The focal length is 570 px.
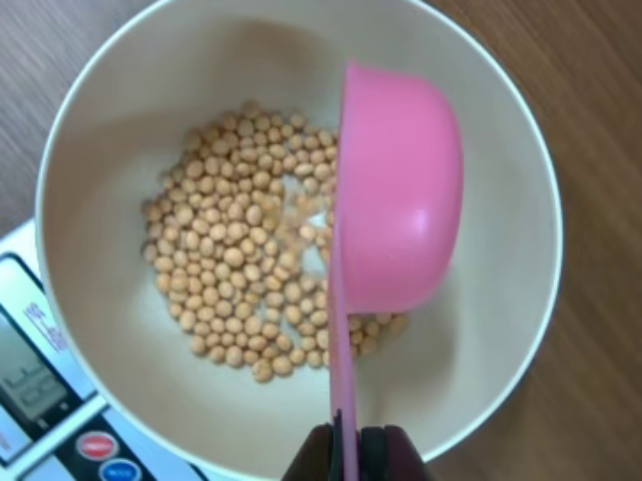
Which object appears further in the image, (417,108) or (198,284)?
(198,284)

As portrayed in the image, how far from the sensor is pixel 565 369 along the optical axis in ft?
0.977

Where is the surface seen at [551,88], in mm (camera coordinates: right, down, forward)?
(135, -89, 326)

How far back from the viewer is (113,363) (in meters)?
0.175

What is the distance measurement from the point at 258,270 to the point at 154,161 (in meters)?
0.057

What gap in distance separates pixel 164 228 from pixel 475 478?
19.3 centimetres

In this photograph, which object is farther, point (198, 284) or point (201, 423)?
point (198, 284)

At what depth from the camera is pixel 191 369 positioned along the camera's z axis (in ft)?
0.697

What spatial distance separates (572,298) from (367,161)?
217mm

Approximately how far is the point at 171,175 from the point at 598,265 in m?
0.235

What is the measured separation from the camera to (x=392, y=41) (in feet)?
0.689

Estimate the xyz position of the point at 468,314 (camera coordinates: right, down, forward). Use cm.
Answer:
(5.8, 2.9, 22.1)

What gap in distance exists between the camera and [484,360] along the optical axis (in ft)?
0.650

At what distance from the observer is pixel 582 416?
295 millimetres

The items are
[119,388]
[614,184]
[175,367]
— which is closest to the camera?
[119,388]

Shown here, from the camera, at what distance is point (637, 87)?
0.338 meters

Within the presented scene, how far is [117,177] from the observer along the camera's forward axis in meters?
0.209

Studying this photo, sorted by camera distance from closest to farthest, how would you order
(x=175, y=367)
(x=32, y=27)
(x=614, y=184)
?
(x=175, y=367)
(x=32, y=27)
(x=614, y=184)

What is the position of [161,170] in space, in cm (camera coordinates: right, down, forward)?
(-6.0, -2.7, 22.1)

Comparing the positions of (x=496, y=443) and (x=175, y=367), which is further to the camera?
(x=496, y=443)

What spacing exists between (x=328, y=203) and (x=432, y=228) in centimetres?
10.4

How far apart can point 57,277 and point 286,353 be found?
0.309 feet

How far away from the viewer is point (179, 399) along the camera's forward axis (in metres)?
0.189
